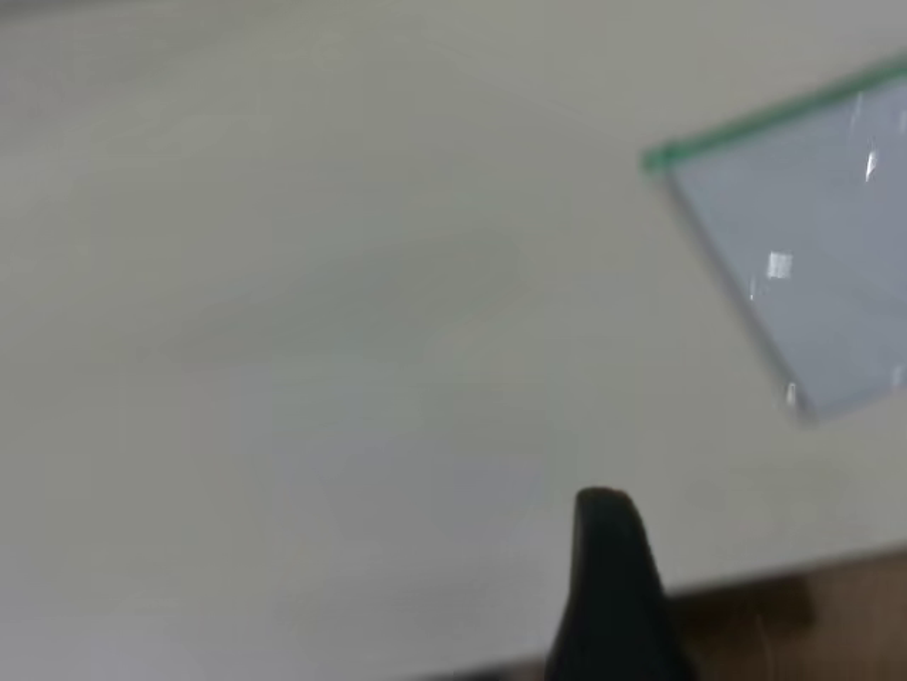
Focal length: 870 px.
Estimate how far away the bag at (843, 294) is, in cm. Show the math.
True size ~ 23.7 cm
Endpoints: (773, 108), (881, 396)
Size in pixels = sqrt((881 - 773)**2 + (396 - 108)**2) = 308 px
Depth = focal length * true size / size in pixels = 870 * 23.7 / 308 = 66.9 cm
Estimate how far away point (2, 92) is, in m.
0.691
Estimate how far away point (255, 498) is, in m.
0.573
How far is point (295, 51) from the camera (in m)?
0.703
